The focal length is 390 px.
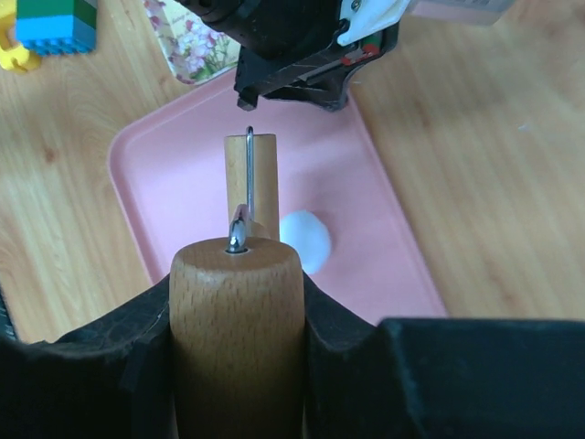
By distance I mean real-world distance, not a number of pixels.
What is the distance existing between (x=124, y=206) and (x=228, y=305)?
0.304 metres

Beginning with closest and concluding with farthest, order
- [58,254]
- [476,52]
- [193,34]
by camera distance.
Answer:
[476,52] < [193,34] < [58,254]

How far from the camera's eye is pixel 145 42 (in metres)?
0.350

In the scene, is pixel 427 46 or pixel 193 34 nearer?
pixel 427 46

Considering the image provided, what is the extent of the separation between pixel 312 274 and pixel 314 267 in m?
0.016

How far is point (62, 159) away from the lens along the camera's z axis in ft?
1.211

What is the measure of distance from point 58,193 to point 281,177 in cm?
22.9

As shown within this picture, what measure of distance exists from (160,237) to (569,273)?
1.068 ft

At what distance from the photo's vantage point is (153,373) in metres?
0.068

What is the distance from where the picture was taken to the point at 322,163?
0.325m

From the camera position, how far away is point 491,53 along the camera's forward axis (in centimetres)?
30.3

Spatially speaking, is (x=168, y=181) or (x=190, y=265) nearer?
(x=190, y=265)

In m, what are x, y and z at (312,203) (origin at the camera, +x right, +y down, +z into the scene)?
(0.015, -0.013, 0.327)

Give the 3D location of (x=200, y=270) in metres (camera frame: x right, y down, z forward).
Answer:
(-0.019, 0.010, 0.080)

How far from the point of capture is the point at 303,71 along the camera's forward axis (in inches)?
8.24

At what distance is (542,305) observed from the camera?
0.302 metres

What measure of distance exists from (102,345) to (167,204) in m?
0.295

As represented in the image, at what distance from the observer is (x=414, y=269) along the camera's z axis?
12.39 inches

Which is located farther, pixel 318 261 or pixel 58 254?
pixel 58 254

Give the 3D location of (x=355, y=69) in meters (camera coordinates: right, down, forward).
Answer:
(0.035, -0.085, 0.227)

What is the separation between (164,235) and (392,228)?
19.9 centimetres

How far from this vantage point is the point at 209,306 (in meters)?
0.078

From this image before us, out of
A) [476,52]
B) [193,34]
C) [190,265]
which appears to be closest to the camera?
[190,265]
